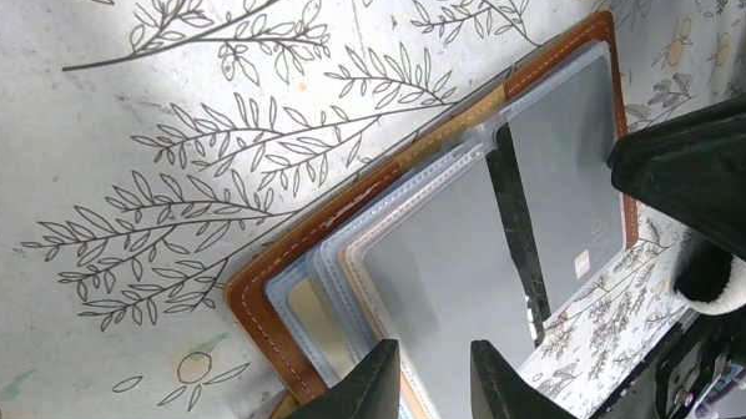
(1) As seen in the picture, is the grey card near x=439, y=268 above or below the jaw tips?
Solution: above
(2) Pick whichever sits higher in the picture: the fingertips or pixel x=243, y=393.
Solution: the fingertips
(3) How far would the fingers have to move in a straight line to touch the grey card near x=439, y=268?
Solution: roughly 26 millimeters
